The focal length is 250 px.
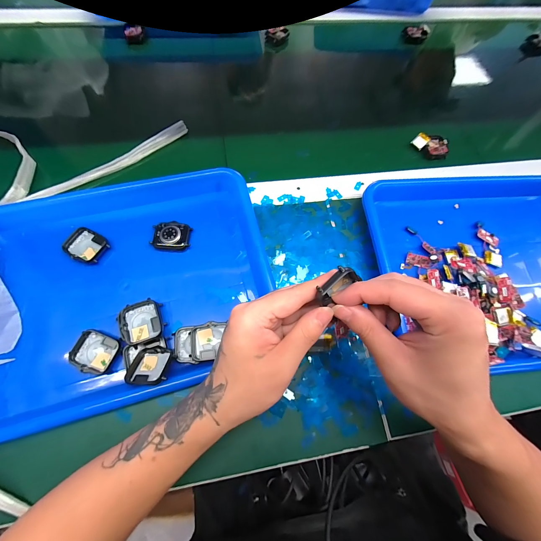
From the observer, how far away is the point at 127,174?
0.36 m

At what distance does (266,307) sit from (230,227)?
178 millimetres

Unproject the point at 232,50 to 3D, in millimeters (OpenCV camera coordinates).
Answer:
(-84, -480, 539)

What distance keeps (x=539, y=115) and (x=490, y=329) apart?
1.15 metres

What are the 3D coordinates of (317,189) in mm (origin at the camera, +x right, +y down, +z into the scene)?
(69, -118, 361)

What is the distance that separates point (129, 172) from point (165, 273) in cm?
17.5

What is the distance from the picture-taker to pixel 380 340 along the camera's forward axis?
0.581 feet

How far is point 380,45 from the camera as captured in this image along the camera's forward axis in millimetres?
569

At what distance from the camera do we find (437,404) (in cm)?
15.8

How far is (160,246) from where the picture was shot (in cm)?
30.7

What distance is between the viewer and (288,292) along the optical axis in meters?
0.19

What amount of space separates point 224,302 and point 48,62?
0.77 m

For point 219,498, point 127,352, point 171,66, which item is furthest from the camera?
point 171,66

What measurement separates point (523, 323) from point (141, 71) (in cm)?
289.6

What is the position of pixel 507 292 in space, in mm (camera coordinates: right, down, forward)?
(284, 26, 296)

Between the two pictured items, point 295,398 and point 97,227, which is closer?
point 295,398

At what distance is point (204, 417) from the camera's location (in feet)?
0.59

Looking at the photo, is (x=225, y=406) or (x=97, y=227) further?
(x=97, y=227)

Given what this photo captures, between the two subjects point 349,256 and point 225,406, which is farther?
point 349,256

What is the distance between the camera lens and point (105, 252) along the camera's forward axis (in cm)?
29.8

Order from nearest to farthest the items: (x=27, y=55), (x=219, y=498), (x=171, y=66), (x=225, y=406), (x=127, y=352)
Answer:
1. (x=225, y=406)
2. (x=127, y=352)
3. (x=219, y=498)
4. (x=27, y=55)
5. (x=171, y=66)

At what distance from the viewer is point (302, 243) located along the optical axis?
330 mm

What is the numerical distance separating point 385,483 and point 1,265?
1.874 ft
